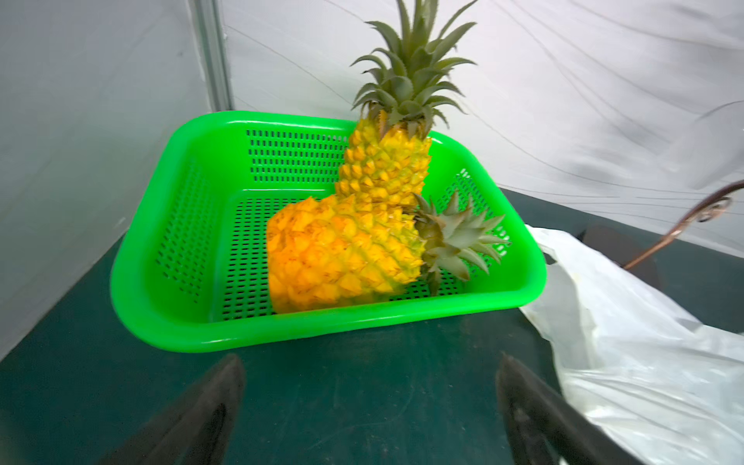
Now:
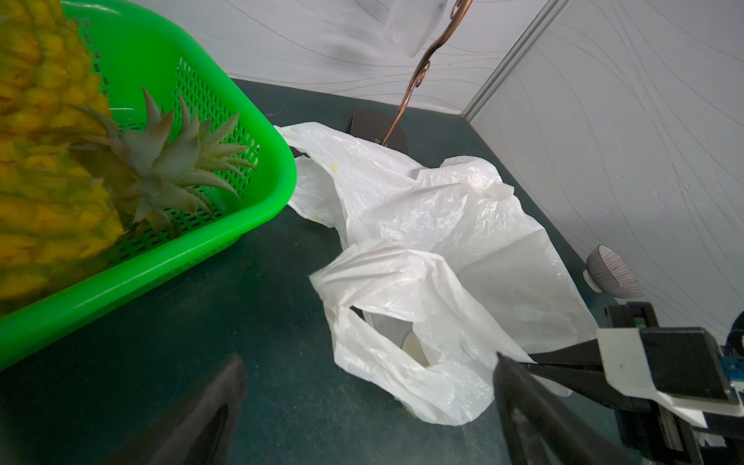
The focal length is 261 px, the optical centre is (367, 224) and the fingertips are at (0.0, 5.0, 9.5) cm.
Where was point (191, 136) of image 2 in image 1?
[475, 226]
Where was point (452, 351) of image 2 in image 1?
out of view
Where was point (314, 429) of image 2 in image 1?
out of view
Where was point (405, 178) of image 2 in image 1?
[674, 324]
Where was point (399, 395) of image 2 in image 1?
out of view
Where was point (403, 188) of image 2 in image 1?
[664, 335]
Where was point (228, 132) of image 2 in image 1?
[492, 227]
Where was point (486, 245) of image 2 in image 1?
out of view
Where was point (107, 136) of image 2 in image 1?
[432, 215]
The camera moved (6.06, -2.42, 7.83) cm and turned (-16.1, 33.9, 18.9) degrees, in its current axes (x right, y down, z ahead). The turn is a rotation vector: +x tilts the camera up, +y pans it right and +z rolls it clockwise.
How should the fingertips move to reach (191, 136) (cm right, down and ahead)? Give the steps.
Match in image 1: (475, 226)
Lens distortion: small
With the camera's turn undone = (475, 226) rotated by (16.1, -33.9, -18.9) degrees = (299, 142)
Shift in x = 299 - 191 = 108 px
Pixels from centre = 299 - 367 = -68 px
Depth = (focal length · move right - pixels from centre · move ahead) / shift = (261 · 6.06 - (-68) · 7.83) / 108 = (1581.66 - (-532.44)) / 108 = 2114.1 / 108 = 19.6 cm
Right of the camera ≈ -13.3 cm
Down from the camera ≈ -6.1 cm
Offset = (right, down, depth) - fingertips = (-13.3, -6.1, 19.6) - (0.0, 5.0, 9.5) = (-13.3, -11.1, 10.1) cm
If I closed now, would that point be between the fingertips? no
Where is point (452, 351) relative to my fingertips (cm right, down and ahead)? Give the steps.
Match in image 1: out of view, so can't triangulate
Depth ≈ 20.5 cm
Right of the camera ≈ 6.6 cm
Down from the camera ≈ 9.4 cm
Offset = (right, down, depth) - fingertips = (6.6, 9.4, 20.5) - (0.0, 5.0, 9.5) = (6.6, 4.4, 11.0) cm
If I closed now, would that point be between the fingertips? no
